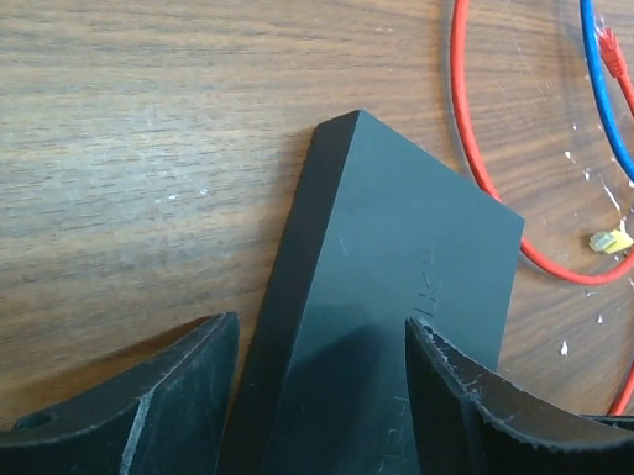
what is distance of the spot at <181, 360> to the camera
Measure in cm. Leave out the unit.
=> 10.5
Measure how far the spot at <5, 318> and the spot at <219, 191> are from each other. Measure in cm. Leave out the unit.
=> 6.5
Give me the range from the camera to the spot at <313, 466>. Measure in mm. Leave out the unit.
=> 138
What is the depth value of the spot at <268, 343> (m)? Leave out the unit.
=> 0.148
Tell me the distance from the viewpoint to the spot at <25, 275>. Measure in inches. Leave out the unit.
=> 4.9
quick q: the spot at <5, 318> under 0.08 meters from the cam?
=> No.
